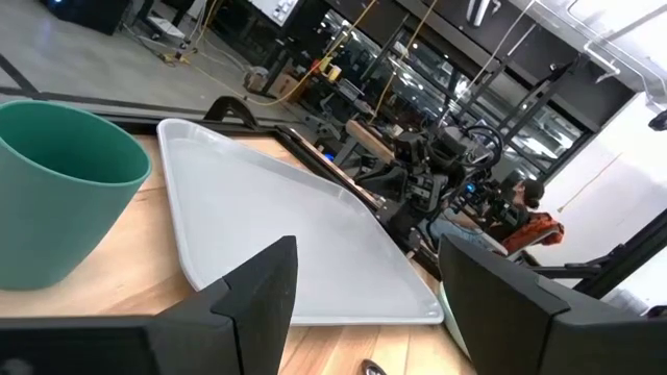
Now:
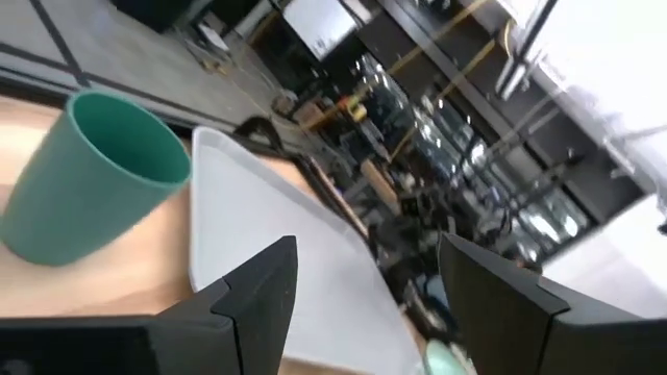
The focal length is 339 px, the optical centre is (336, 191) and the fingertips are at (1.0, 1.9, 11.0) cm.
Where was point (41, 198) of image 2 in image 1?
out of view
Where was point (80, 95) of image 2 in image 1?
[2, 107]
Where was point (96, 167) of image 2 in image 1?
[46, 183]
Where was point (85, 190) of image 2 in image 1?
[41, 206]
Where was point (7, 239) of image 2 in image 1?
out of view
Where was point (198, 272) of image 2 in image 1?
[193, 269]
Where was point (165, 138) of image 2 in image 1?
[116, 136]
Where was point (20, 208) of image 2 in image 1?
out of view
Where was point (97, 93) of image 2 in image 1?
[23, 102]
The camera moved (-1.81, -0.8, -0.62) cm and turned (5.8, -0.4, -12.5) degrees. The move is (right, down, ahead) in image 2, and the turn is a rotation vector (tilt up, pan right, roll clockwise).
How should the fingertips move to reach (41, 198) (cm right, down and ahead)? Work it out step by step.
Same point in image 1: out of view, so can't triangulate
Depth ≈ 19.3 cm
Right of the camera ≈ -17.1 cm
Down from the camera ≈ 0.4 cm
From the fingertips = (right, down, depth) - fingertips = (-17.1, 0.4, 19.3) - (1.0, 1.9, 11.0) = (-18.1, -1.5, 8.3) cm
Is that point where the fingertips would close? no
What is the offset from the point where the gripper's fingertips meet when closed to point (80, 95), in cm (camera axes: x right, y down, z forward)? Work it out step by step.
Same point in image 1: (2, 107)
Lens distortion: small
Without the rotation = (2, 107) rotated by (-5.8, 0.4, 12.5) degrees = (38, 76)
Disparity in x = 38 - 80 = -42 px
Pixels from centre = 38 - 336 = -298 px
Depth = (focal length * move right - pixels from centre * move ahead) / disparity = (339 * (-1.81) - (-298) * (-0.62)) / (-42) = (-613.59 - 184.76) / (-42) = -798.35 / (-42) = 19.0 cm
Right of the camera ≈ -14.6 cm
Down from the camera ≈ -5.5 cm
From the fingertips = (right, down, depth) - fingertips = (-14.6, -5.5, 19.0) - (1.0, 1.9, 11.0) = (-15.6, -7.4, 8.0) cm
Is that point where the fingertips would close? no
